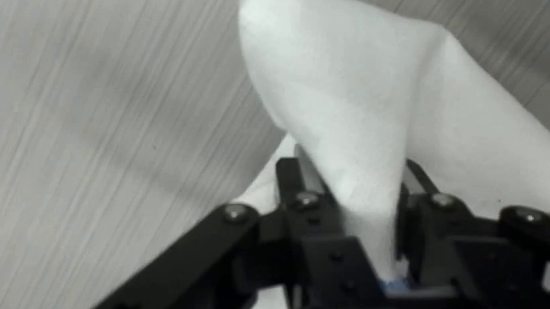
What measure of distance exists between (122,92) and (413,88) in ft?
0.378

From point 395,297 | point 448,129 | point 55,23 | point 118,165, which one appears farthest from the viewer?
point 118,165

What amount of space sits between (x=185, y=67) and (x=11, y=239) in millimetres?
121

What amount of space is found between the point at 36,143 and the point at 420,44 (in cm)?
16.2

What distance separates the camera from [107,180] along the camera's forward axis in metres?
0.215

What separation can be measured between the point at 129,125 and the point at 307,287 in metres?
0.132

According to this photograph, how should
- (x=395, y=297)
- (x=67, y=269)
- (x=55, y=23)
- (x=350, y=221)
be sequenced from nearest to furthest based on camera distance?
(x=395, y=297) → (x=350, y=221) → (x=55, y=23) → (x=67, y=269)

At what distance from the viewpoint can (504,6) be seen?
0.183 meters

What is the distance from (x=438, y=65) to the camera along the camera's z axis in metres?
0.161

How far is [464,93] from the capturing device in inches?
6.45

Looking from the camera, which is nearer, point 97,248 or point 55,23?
point 55,23

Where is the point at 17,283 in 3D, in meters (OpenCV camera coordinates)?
(-0.126, 0.063, 0.239)

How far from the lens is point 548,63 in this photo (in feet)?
0.626

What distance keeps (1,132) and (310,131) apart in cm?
14.2

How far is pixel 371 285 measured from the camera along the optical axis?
0.305 feet

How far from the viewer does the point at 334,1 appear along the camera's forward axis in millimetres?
148

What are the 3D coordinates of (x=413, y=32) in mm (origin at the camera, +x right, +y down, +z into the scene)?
(44, -39, 155)

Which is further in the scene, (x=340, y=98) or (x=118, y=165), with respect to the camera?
(x=118, y=165)

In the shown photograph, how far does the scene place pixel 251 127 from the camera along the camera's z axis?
204mm

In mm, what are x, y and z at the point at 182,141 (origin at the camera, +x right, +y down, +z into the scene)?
(-39, -6, 207)

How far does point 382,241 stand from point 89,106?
0.131 meters

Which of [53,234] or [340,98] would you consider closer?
[340,98]

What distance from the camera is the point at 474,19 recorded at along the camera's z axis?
7.26 inches
